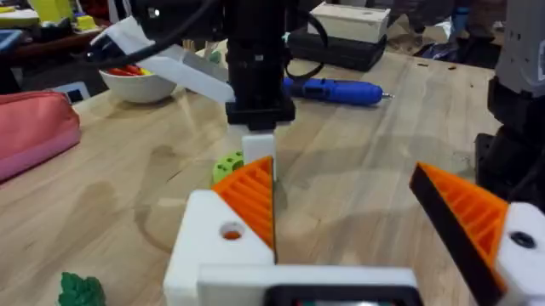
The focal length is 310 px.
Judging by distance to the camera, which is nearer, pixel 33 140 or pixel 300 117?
pixel 33 140

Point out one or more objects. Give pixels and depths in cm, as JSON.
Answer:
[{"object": "white bowl", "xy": [135, 85], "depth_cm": 55.5}]

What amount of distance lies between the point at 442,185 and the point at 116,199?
374mm

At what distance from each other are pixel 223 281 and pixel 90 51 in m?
0.26

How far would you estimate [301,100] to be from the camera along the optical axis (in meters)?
0.64

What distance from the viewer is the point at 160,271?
1.044 ft

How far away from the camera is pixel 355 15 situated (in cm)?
78.3

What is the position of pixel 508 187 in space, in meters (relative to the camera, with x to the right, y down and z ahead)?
(0.314, 0.041, 0.407)

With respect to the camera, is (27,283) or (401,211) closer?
(27,283)

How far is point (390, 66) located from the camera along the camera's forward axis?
2.674 ft

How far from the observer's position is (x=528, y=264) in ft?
0.44

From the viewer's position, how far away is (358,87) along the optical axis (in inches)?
23.62

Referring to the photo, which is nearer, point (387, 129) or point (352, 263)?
point (352, 263)

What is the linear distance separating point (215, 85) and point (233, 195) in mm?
164

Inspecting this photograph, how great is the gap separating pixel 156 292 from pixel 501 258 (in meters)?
0.28

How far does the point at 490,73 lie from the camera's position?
0.80 meters

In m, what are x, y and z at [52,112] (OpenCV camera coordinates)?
(-0.327, -0.066, 0.466)

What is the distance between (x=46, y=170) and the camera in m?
0.45
